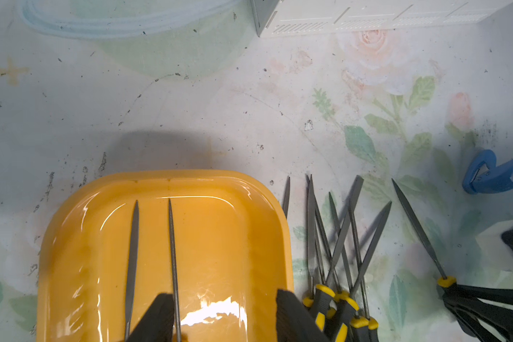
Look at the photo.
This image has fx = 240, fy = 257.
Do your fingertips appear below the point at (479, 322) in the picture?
No
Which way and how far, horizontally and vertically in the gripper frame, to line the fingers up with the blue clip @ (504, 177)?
Right: 31.5 cm, down: 5.3 cm
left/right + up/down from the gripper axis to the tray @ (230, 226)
Right: 0.6 cm, down: 7.5 cm
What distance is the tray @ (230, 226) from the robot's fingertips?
14.3 cm
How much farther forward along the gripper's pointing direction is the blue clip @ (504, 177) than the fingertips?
17.2 cm
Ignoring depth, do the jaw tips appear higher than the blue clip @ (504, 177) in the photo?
No
